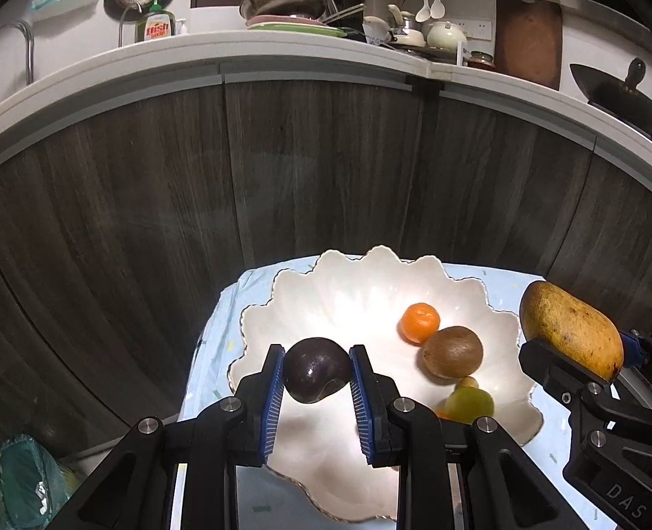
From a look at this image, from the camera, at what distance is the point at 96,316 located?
32.4cm

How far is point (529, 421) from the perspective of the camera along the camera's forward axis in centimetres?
16.0

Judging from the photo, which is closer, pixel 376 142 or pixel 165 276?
pixel 165 276

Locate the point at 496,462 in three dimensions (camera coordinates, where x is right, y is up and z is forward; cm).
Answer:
(4.2, -4.7, 4.5)

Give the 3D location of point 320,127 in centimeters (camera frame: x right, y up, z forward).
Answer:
(-0.8, 22.9, 42.2)

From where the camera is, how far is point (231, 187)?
388mm

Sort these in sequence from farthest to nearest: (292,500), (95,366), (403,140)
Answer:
(403,140)
(95,366)
(292,500)

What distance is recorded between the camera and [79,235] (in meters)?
0.26

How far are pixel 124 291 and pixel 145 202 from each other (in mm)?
145

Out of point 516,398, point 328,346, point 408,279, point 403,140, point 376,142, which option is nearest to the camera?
point 328,346

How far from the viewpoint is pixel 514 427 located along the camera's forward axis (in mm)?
169

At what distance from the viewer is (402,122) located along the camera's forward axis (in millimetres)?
527

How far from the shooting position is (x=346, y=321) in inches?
12.08

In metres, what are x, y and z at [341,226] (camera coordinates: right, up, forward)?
(0.033, 0.080, 0.579)

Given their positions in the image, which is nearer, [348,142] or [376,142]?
[348,142]

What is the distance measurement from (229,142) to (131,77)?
0.17 m

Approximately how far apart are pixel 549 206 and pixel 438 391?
1.352 feet

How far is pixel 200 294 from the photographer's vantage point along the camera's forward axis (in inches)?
17.40

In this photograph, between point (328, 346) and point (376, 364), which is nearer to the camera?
point (328, 346)

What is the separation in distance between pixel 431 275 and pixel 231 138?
1.053ft

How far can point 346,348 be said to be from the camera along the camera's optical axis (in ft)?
0.94

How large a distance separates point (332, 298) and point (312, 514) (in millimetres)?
219

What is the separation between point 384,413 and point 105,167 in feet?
1.25
